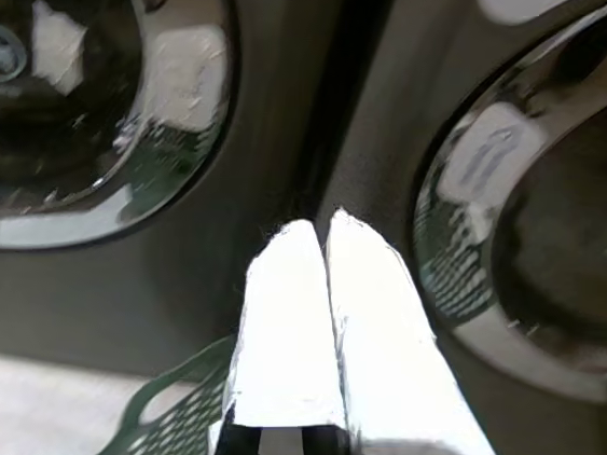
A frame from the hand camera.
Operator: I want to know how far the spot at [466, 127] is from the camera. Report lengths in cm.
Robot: The depth is 52.7cm.
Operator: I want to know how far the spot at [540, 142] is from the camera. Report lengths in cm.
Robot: The depth is 52.4cm.
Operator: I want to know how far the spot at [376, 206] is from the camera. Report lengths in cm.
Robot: The depth is 62.4cm.
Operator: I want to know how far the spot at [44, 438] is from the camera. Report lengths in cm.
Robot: The depth is 91.7cm.
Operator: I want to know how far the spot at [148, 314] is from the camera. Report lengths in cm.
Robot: The depth is 84.4cm.
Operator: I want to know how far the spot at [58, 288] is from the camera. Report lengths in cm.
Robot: The depth is 81.0cm.
